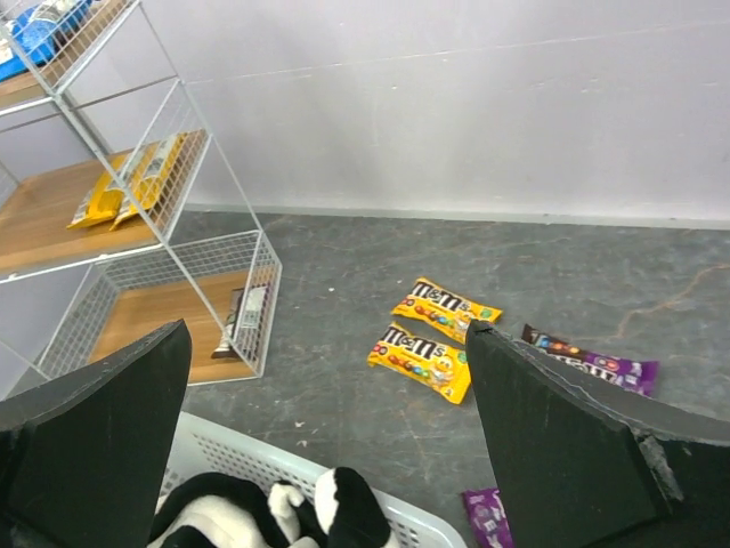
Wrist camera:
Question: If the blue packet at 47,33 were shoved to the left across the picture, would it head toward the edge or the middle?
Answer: The edge

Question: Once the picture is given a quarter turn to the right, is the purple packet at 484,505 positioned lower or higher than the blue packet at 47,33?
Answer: Lower

